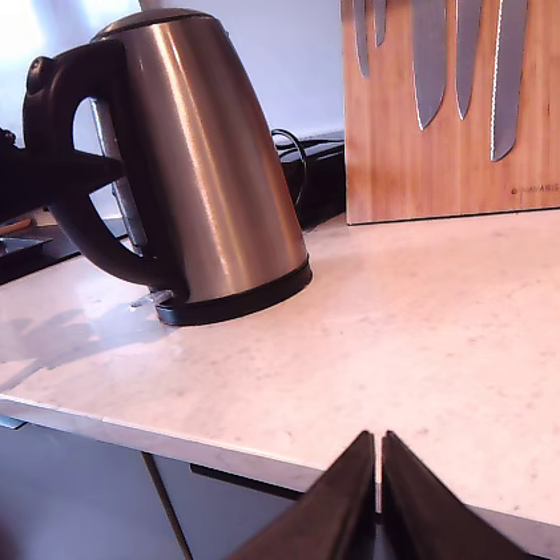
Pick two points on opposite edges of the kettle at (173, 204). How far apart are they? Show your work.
Physical size ≈ 23.9 cm
Edge pixels: (104, 28), (218, 319)
Size in the image = √((218 − 104)² + (319 − 28)²) = 313 px
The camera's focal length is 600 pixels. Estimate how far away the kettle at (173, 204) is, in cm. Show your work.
Depth = focal length × physical size / size in the image = 600 × 23.9 / 313 = 45.8 cm
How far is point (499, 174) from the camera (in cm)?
66.2
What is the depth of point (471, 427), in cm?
29.4
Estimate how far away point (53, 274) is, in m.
0.88
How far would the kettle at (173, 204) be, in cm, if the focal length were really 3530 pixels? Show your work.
Depth = focal length × physical size / size in the image = 3530 × 23.9 / 313 = 269.5 cm
